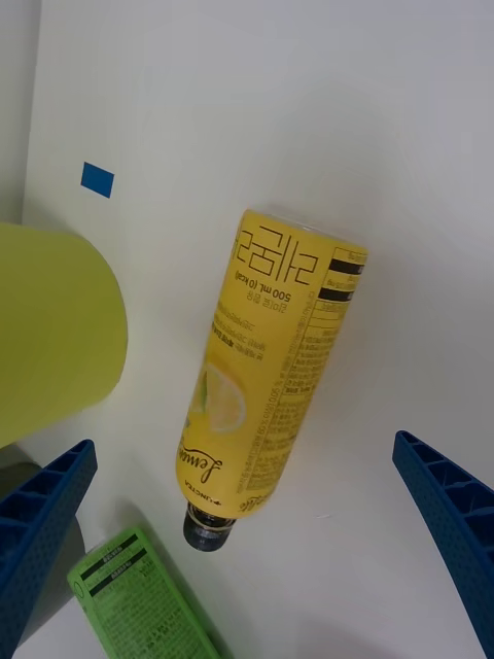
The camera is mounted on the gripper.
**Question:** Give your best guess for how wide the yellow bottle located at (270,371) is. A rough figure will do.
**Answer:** 6 cm

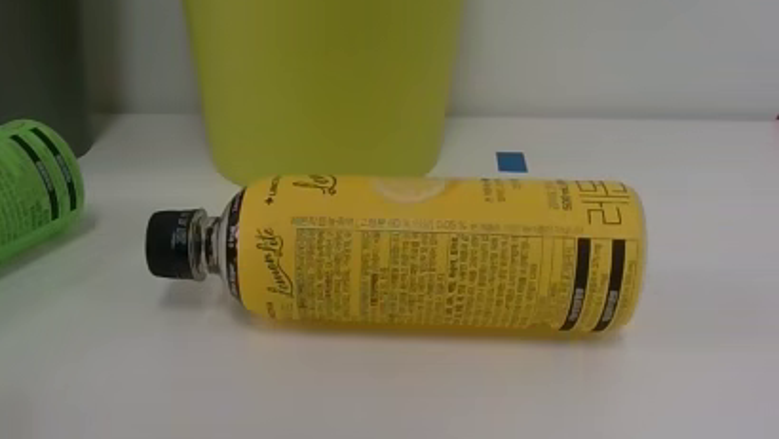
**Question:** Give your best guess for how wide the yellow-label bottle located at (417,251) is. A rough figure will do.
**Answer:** 7 cm

